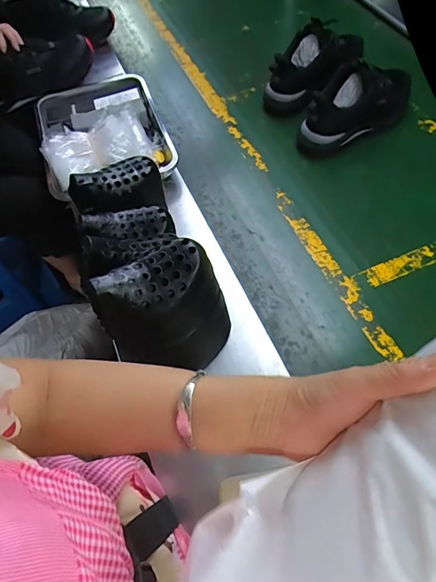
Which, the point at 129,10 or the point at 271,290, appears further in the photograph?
the point at 129,10

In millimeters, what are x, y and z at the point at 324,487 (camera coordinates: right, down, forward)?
(61, 112, 215)

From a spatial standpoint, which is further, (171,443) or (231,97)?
(231,97)

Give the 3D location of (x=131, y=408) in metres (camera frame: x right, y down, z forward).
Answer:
(-0.066, 0.090, 0.288)

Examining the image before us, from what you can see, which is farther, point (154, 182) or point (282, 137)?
point (282, 137)

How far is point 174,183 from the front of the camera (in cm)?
78.5

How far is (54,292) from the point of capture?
3.986 ft

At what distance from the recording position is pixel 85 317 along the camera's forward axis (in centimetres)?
107.8

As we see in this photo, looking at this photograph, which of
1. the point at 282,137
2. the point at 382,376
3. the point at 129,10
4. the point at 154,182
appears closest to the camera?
the point at 382,376

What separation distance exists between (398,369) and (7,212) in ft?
2.872

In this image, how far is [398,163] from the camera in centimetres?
81.9

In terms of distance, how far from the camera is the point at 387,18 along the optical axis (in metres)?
1.180

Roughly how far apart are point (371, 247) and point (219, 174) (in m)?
0.354

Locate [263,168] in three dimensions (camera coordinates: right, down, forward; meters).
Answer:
(0.099, -0.266, 0.818)

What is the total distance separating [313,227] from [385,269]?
6.13 inches

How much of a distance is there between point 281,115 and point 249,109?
82 mm

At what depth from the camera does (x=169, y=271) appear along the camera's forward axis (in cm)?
45.1

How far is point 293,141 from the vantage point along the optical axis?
84.3 centimetres

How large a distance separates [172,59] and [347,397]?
3.541 ft

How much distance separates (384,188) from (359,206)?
7.7 cm

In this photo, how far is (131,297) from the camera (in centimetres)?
43.3

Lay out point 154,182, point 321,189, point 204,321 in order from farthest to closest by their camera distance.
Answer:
point 321,189, point 154,182, point 204,321

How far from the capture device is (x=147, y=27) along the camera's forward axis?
1070 millimetres
